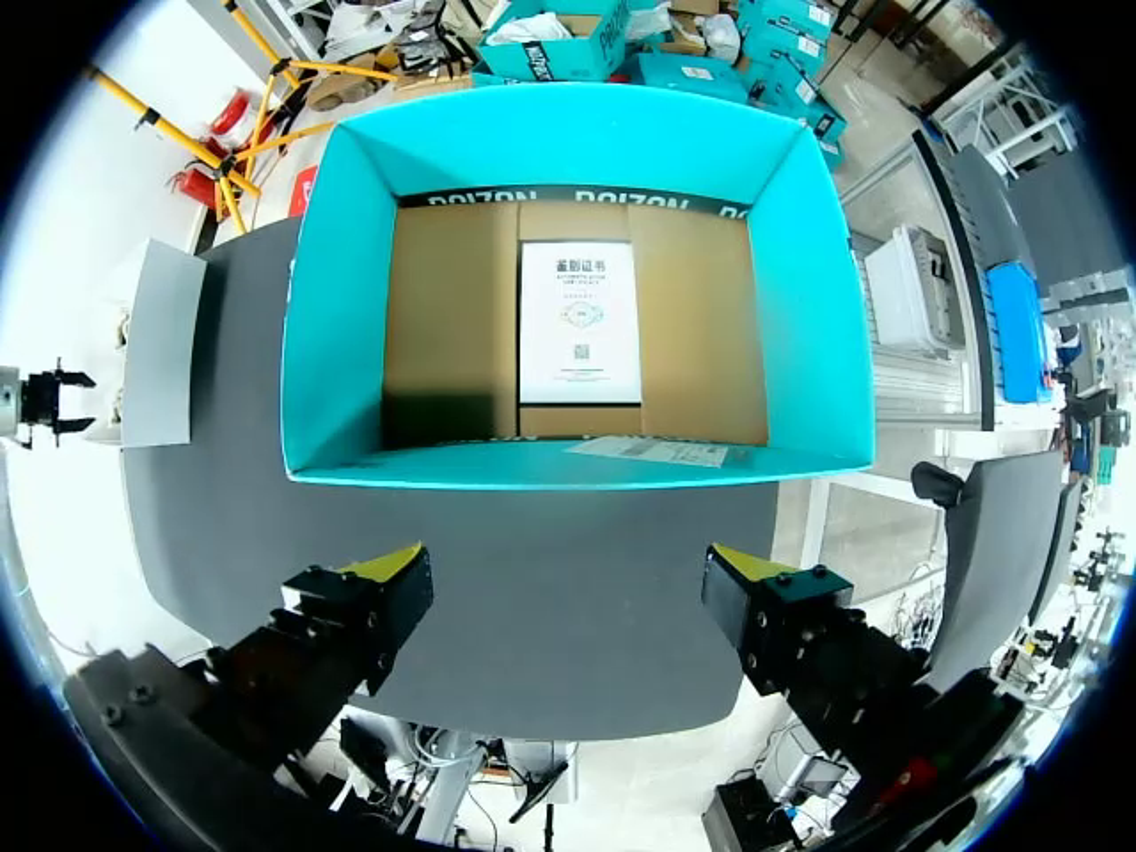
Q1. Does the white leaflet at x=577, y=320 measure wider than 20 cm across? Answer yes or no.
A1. no

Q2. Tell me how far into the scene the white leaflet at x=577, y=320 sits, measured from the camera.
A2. Maybe 347 mm.

